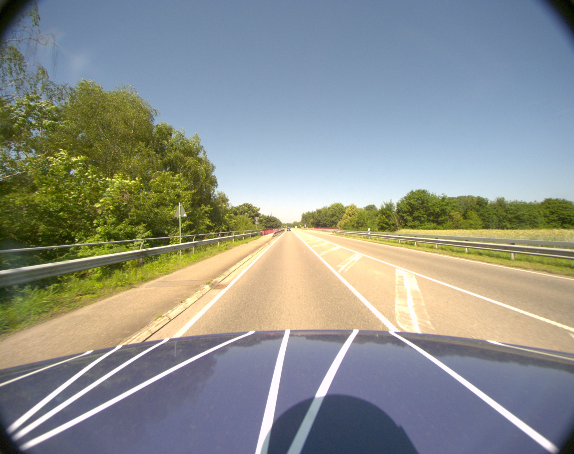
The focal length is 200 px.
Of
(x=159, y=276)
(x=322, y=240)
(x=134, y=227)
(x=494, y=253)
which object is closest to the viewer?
(x=159, y=276)

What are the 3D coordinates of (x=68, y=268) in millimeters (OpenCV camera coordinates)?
(-5234, 943, 4809)

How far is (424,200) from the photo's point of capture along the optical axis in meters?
42.2

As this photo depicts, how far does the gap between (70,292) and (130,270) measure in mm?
2532

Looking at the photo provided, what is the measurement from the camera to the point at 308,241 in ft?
69.8

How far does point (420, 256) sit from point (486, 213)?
5449 cm

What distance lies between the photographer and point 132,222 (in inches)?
394

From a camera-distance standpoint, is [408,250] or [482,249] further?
[408,250]

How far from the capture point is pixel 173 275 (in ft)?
23.3

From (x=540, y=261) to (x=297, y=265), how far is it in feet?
28.9

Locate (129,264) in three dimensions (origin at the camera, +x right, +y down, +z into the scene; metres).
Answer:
(-5.20, 1.15, 6.61)

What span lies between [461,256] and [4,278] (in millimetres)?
15144

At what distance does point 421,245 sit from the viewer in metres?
14.0

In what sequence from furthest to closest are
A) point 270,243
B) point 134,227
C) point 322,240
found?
point 322,240 > point 270,243 > point 134,227

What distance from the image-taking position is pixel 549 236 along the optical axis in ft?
40.2

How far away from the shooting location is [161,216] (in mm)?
10696

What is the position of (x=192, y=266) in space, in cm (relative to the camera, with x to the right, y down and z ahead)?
(-408, 158, 860)

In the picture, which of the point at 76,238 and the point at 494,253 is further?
the point at 494,253

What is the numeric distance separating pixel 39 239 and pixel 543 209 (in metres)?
98.3

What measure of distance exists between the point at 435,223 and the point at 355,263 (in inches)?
1827

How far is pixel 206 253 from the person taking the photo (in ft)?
37.2

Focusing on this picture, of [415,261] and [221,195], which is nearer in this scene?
[415,261]

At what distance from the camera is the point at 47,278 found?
4.42m
